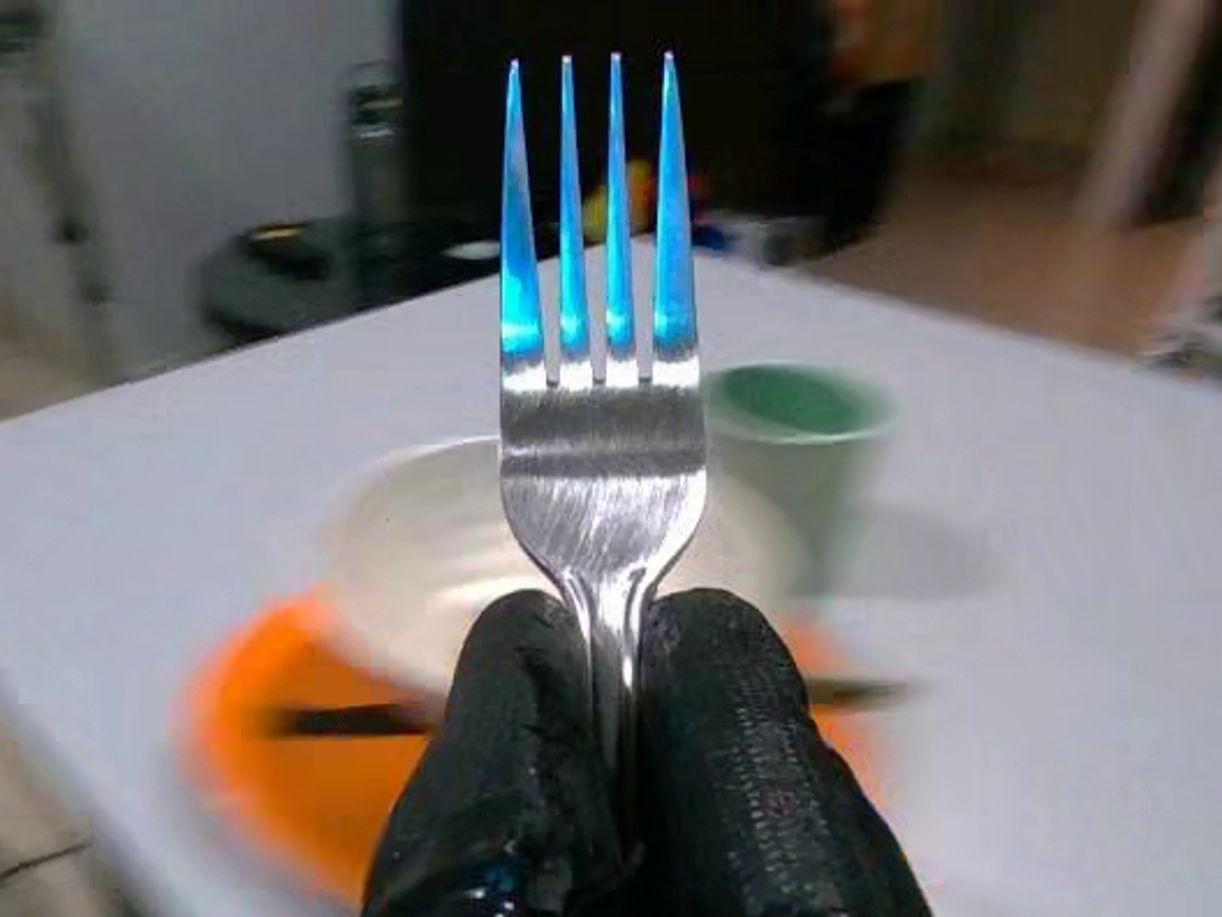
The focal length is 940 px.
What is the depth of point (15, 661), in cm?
37.0
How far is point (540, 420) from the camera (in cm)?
12.0
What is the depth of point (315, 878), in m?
0.277
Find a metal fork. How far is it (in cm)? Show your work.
Pixel: (600, 438)
Edges: (501, 449), (704, 449)
Size in the image = 704 - 501 = 203 px
Real size: about 2.5 cm
Depth = focal length * real size / size in the image = 940 * 2.5 / 203 = 11.6 cm
